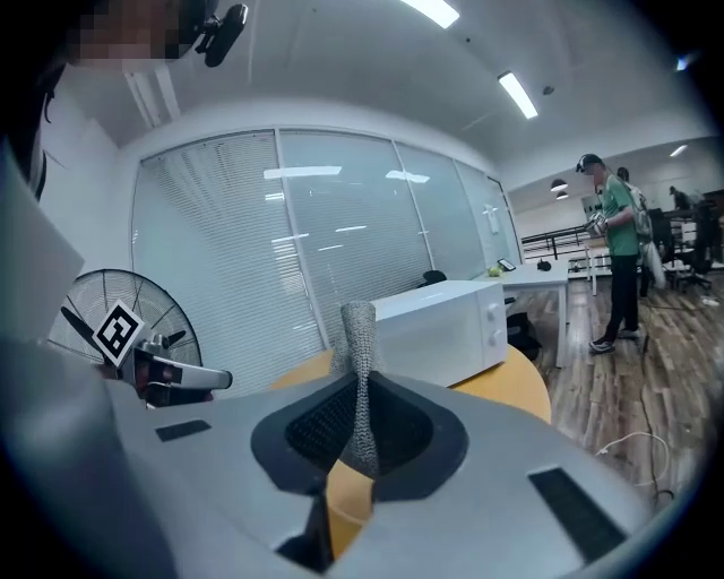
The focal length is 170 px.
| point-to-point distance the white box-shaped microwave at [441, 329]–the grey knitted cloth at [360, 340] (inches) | 14 |
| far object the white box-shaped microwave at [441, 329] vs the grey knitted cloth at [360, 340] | white box-shaped microwave |
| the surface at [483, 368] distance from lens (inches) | 16 |
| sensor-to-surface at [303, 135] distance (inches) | 40 |
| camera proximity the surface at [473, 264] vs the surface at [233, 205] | surface at [233, 205] |
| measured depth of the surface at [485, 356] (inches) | 16 |
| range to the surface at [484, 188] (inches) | 88 |
